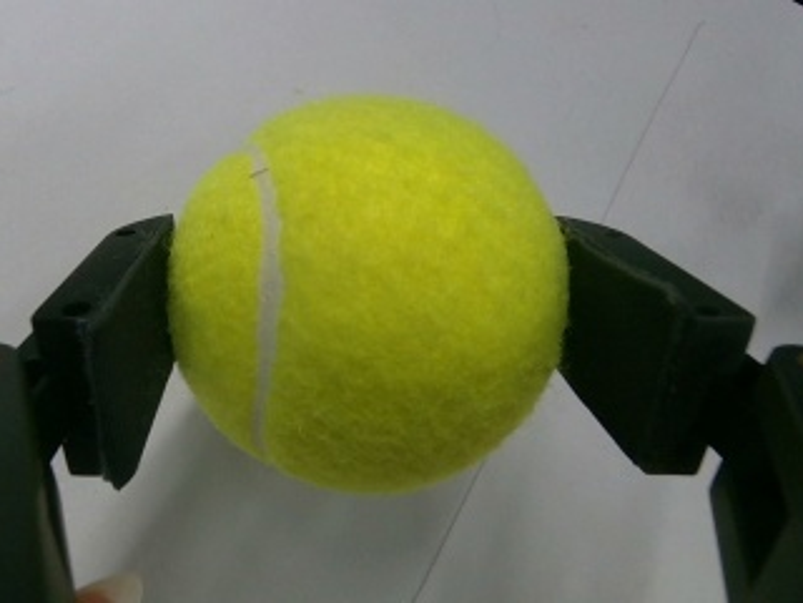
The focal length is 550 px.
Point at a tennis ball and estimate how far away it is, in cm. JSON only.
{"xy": [367, 307], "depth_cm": 7.7}
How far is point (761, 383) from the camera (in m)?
0.071
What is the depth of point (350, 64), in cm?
20.0
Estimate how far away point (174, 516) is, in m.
0.123
